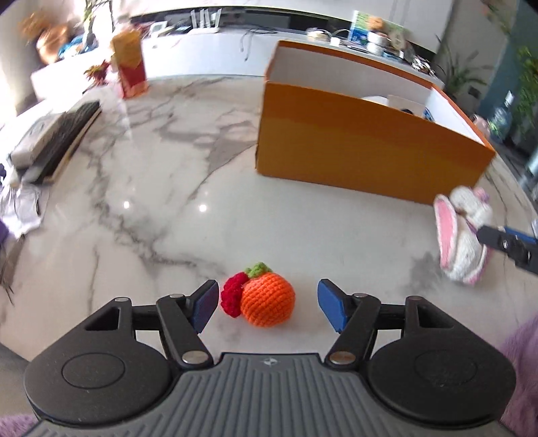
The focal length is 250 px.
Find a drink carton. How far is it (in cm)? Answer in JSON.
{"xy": [130, 67], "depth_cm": 35.3}
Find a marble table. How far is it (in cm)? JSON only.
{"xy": [140, 187], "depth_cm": 26.0}
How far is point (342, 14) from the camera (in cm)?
128.5
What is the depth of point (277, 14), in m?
1.355
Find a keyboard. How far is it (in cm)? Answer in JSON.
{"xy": [67, 135], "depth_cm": 27.7}
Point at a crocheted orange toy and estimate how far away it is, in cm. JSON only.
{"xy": [267, 299], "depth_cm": 16.5}
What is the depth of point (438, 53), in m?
1.349
